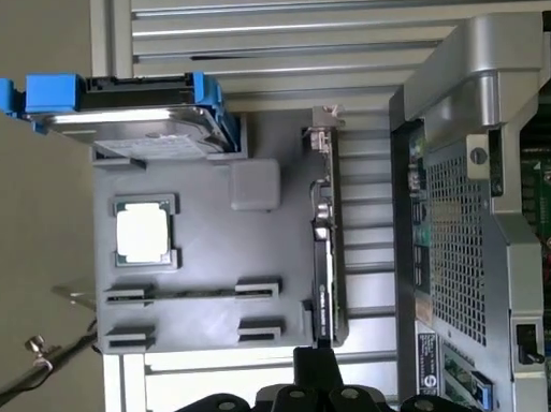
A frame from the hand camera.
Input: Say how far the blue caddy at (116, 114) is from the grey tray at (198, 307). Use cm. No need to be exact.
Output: Approx. 20 cm.
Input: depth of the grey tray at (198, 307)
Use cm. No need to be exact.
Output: Approx. 37 cm.
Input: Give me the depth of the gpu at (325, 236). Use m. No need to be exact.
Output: Approx. 0.29 m.
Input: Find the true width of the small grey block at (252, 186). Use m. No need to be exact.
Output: Approx. 0.03 m.
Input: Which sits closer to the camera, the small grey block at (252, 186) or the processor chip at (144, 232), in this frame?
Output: The small grey block.
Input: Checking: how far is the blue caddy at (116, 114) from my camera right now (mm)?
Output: Approx. 227 mm.
